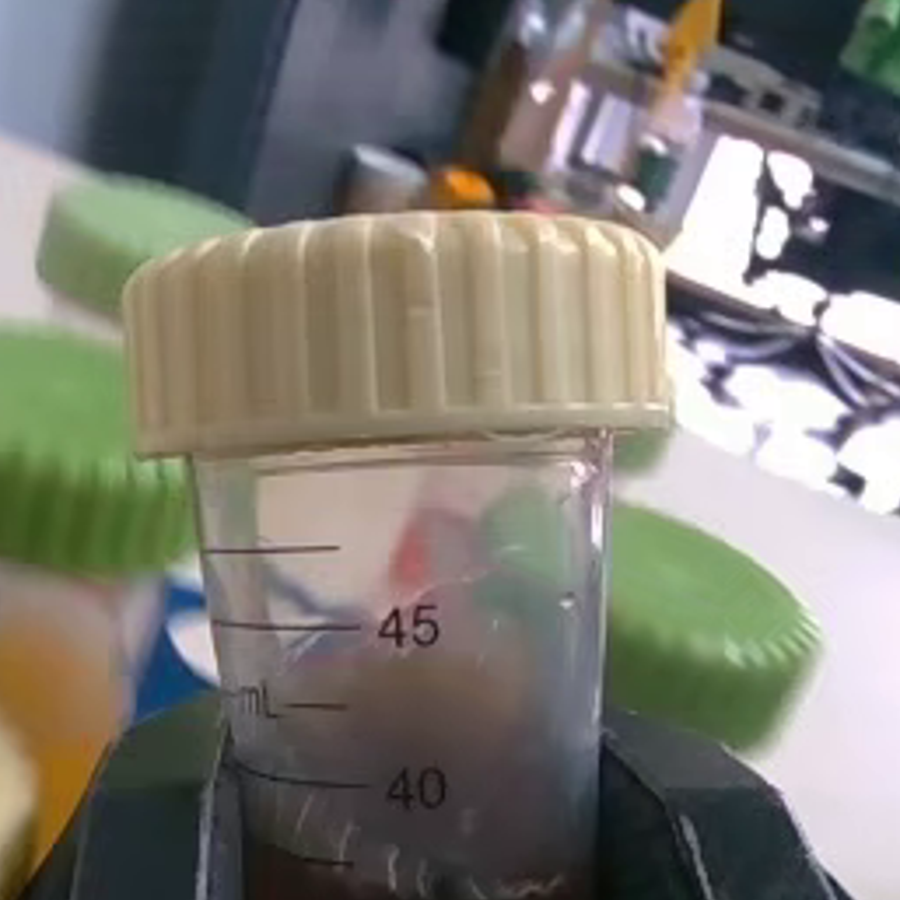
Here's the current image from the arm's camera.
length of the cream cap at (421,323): 0.031 m
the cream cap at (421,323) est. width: 0.012 m
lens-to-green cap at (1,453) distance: 0.124 m
